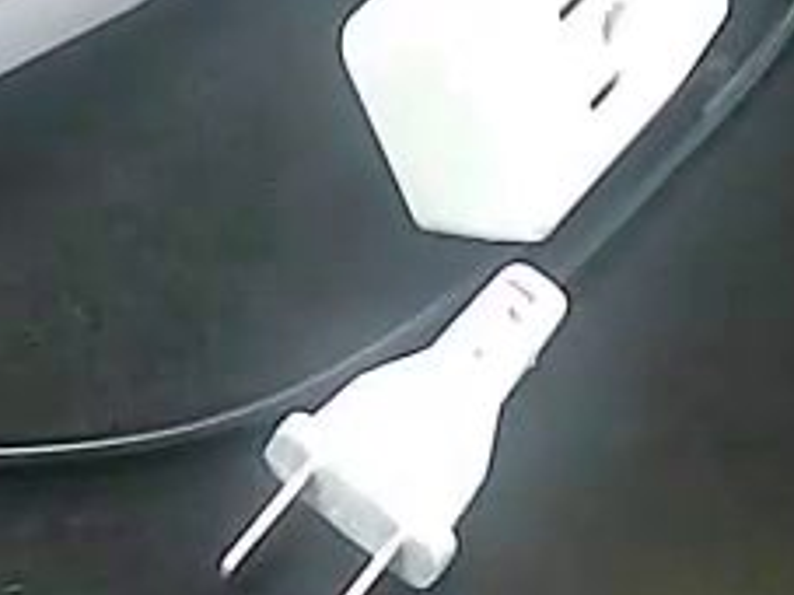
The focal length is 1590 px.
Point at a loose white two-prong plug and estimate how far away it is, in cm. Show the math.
Position in the image: (386, 460)
Edge pixels: (318, 406), (484, 482)
Size in the image = √((484 - 318)² + (482 - 406)²) = 183 px
Physical size ≈ 2.1 cm
Distance from the camera = focal length × physical size / size in the image = 1590 × 2.1 / 183 = 18.2 cm
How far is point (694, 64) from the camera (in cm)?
20.0
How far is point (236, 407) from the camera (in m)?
0.188
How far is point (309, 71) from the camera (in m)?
0.204
